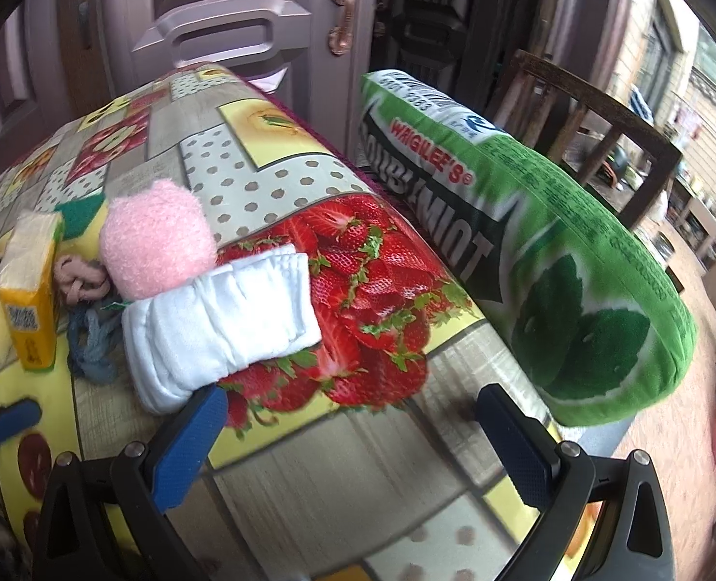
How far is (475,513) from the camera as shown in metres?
0.08

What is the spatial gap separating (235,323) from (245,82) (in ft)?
1.41

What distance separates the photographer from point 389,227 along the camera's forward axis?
0.17 meters

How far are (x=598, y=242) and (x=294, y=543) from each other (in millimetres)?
305

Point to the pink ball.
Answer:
(157, 248)

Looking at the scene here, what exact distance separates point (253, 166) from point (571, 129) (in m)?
0.46

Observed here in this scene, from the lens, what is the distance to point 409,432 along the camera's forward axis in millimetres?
103

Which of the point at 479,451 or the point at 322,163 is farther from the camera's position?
the point at 322,163

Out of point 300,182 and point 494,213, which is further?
point 494,213

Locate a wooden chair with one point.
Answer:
(608,111)

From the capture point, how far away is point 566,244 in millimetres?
225

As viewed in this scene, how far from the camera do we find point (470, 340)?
12.8cm

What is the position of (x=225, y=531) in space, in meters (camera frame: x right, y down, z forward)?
(-0.048, 0.088, 0.073)

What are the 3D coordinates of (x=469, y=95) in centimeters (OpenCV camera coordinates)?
(59.3, -104.0, 125.1)

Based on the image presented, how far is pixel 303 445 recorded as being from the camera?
0.10 m

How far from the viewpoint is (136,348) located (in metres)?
0.09

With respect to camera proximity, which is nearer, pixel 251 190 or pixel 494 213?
pixel 251 190

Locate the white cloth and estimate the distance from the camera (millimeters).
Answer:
(220, 330), 93 millimeters

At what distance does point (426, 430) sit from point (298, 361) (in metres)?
0.06

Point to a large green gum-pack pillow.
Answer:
(524,243)

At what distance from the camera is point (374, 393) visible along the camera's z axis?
11.2 cm
